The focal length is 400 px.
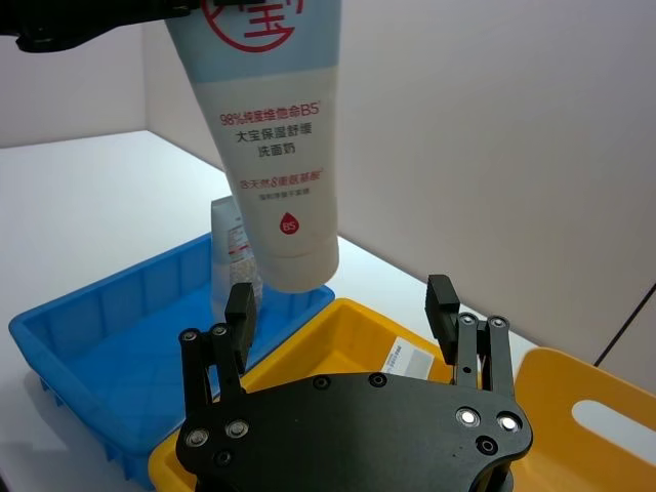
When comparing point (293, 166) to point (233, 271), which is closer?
point (293, 166)

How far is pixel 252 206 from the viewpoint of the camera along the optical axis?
0.18m

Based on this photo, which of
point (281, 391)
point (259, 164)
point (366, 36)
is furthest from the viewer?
point (366, 36)

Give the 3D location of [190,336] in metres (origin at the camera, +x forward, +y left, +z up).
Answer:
(0.151, 0.052, -0.034)

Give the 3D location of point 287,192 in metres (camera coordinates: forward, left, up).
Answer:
(0.177, 0.019, 0.023)

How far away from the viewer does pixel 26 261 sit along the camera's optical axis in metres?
0.50

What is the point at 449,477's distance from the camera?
0.302 feet

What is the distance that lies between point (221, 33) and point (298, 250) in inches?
4.00

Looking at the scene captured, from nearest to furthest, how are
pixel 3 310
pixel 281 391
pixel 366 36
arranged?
pixel 281 391
pixel 3 310
pixel 366 36

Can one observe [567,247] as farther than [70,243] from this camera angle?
No

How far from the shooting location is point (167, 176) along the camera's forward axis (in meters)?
0.75

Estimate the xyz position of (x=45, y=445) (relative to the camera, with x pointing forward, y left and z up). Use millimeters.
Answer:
(321, 229, -162)

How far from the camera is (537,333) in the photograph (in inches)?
21.22

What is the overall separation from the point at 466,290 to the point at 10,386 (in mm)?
537

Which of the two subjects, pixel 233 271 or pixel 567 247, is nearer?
pixel 233 271

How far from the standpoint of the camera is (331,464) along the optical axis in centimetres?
9.6

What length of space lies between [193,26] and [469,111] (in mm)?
416

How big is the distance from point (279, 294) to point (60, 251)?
1.002 ft

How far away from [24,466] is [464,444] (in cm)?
35.9

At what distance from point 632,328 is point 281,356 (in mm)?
410

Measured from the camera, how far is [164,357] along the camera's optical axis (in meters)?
0.41

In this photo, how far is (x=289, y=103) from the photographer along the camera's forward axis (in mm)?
151

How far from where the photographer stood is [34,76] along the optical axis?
2.344ft
